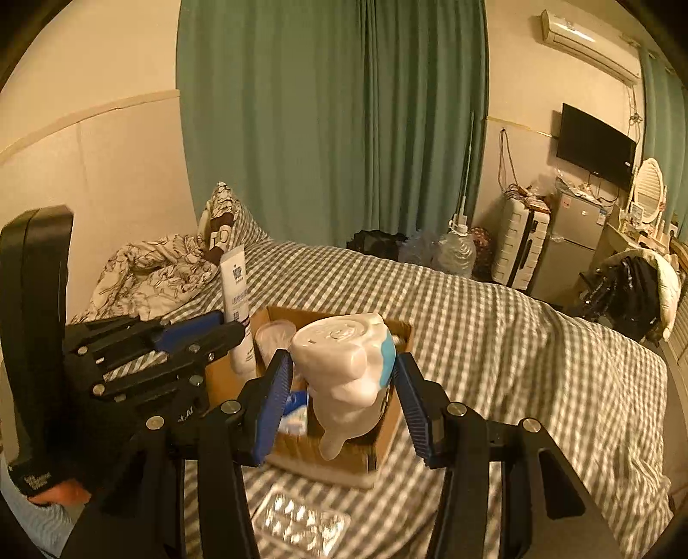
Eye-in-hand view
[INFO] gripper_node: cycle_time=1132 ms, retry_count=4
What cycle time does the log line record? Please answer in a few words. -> 1132 ms
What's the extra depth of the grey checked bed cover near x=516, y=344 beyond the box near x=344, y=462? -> 7.3 in.
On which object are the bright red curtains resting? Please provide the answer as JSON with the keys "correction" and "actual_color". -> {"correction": "The curtains are not bright red, and they hang rather than rest on an object.", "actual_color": "green"}
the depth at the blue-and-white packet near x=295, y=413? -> 11.5 in.
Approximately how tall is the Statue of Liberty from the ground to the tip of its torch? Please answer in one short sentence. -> The Statue of Liberty is approximately 93 metres tall from the ground to the tip of its torch.
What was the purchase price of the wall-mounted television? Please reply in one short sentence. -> The price of the television cannot be determined from the photo.
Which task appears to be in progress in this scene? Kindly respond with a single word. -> Grasping
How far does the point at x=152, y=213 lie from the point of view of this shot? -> 23.5 in.
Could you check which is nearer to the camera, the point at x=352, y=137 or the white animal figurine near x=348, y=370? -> The white animal figurine near x=348, y=370.
